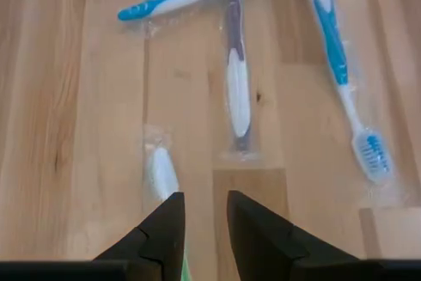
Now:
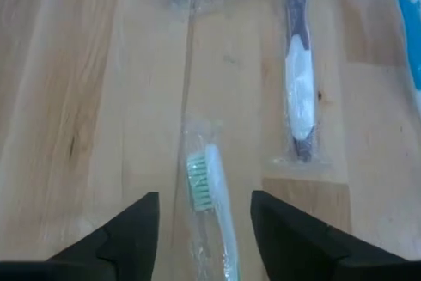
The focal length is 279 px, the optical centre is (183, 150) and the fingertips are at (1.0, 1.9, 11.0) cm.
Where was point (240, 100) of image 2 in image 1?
[190, 109]
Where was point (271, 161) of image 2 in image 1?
[219, 156]
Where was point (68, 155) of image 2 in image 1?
[54, 168]
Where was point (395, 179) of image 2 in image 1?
[323, 161]
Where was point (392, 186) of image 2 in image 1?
[320, 168]
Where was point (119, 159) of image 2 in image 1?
[95, 168]
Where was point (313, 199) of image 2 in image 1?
[255, 185]
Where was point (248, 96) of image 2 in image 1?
[197, 105]
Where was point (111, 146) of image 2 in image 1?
[88, 158]
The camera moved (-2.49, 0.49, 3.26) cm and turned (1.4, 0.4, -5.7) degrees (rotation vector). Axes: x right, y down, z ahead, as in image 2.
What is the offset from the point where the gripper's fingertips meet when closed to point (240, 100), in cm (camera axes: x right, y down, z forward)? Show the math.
Match in image 1: (190, 109)
Lens distortion: small
With the camera's turn undone = (190, 109) rotated by (-1.4, -0.4, 5.7) degrees = (192, 117)
Parallax in x = 192 - 240 = -48 px
Pixels from centre = 192 - 183 = 9 px
Depth = (focal length × move right - pixels from centre × move ahead) / parallax = (279 × (-2.49) - 9 × 3.26) / (-48) = (-694.71 - 29.34) / (-48) = -724.05 / (-48) = 15.1 cm
Right of the camera = (x - centre x) × depth / focal length = (240 - 183) × 15.1 / 279 = 3.1 cm
Down from the camera = (y - centre y) × depth / focal length = (100 - 150) × 15.1 / 279 = -2.7 cm
Offset = (right, down, depth) - fingertips = (3.1, -2.7, 15.1) - (1.0, 1.9, 11.0) = (2.1, -4.6, 4.1) cm
Between the fingers? no
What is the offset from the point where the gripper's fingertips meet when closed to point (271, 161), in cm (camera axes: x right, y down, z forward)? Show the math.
Match in image 1: (219, 156)
Lens distortion: small
With the camera's turn undone = (219, 156) rotated by (-1.4, -0.4, 5.7) degrees = (216, 166)
Parallax in x = 216 - 271 = -55 px
Pixels from centre = 216 - 183 = 33 px
Depth = (focal length × move right - pixels from centre × move ahead) / parallax = (279 × (-2.49) - 33 × 3.26) / (-55) = (-694.71 - 107.58) / (-55) = -802.29 / (-55) = 14.6 cm
Right of the camera = (x - centre x) × depth / focal length = (271 - 183) × 14.6 / 279 = 4.6 cm
Down from the camera = (y - centre y) × depth / focal length = (161 - 150) × 14.6 / 279 = 0.6 cm
Offset = (right, down, depth) - fingertips = (4.6, 0.6, 14.6) - (1.0, 1.9, 11.0) = (3.6, -1.3, 3.6) cm
Between the fingers? no
